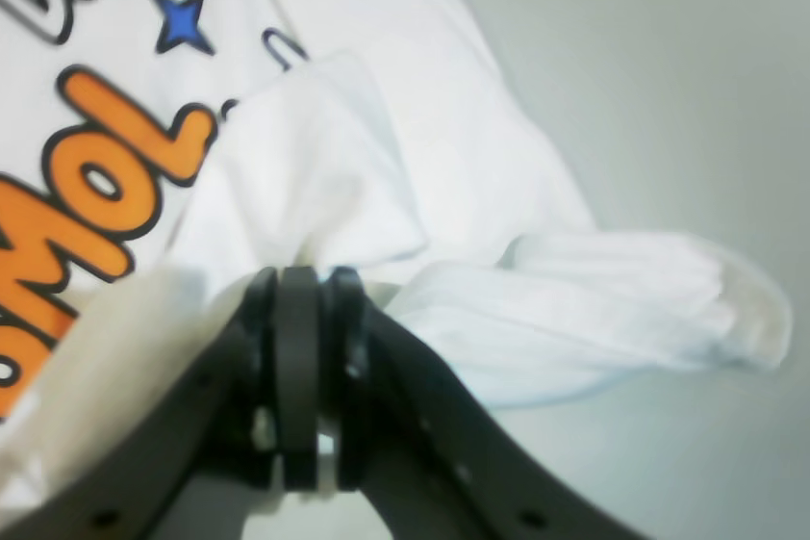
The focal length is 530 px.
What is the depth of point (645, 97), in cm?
25.0
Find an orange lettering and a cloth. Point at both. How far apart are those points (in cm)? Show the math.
Orange lettering: at (9, 266), depth: about 19.4 cm
Cloth: at (171, 155), depth: about 20.3 cm
Gap across the image: about 7.2 cm
Depth gap = 20.3 - 19.4 = 0.9 cm
Distance = sqrt(gap across the image^2 + depth gap^2) = sqrt(7.2^2 + 0.9^2) = 7.3 cm
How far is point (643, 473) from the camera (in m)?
0.273
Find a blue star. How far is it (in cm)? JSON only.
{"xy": [180, 32], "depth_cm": 19.9}
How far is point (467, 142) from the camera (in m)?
0.214
